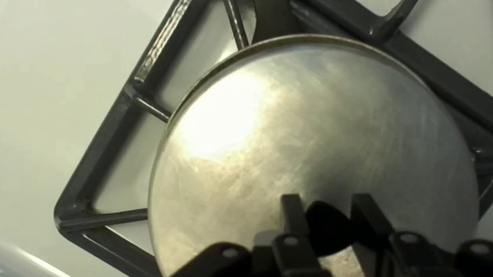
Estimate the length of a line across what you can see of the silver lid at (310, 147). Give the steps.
True span ≈ 14.0 cm
Opposite edges: (155, 162), (461, 134)
Span in the image = √((461 - 155)² + (162 - 134)²) = 307 px
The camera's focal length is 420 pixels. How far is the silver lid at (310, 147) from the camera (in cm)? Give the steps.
Distance = focal length × true span / span in the image = 420 × 14.0 / 307 = 19.2 cm
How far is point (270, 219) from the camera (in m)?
0.195
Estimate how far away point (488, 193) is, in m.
0.301
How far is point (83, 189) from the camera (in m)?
0.302
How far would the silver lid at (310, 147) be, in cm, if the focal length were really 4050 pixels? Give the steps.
Distance = focal length × true span / span in the image = 4050 × 14.0 / 307 = 184.7 cm
